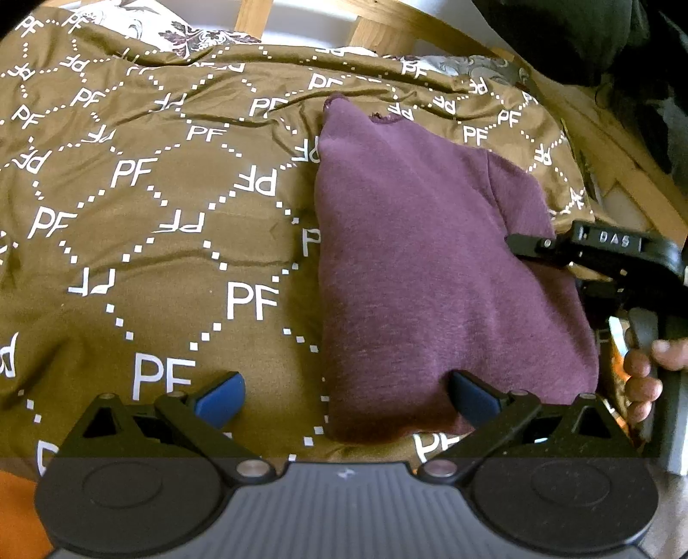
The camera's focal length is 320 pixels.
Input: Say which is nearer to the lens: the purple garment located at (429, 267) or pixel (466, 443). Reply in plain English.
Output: Comparing the purple garment located at (429, 267) with pixel (466, 443), the nearer to the camera is pixel (466, 443).
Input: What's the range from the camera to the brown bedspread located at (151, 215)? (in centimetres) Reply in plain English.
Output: The depth of the brown bedspread located at (151, 215) is 18 centimetres.
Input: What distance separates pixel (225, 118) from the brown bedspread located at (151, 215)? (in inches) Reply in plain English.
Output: The segment joining pixel (225, 118) and the brown bedspread located at (151, 215) has a length of 5 inches.
